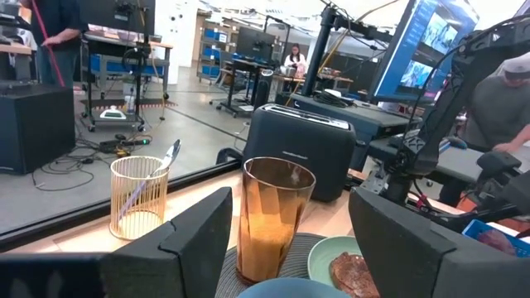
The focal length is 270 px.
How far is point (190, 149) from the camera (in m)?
3.07
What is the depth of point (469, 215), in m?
0.58
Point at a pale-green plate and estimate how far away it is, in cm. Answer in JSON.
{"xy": [334, 245], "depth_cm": 43.4}
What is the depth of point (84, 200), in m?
1.81
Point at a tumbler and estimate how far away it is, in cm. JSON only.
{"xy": [287, 189], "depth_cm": 29.2}
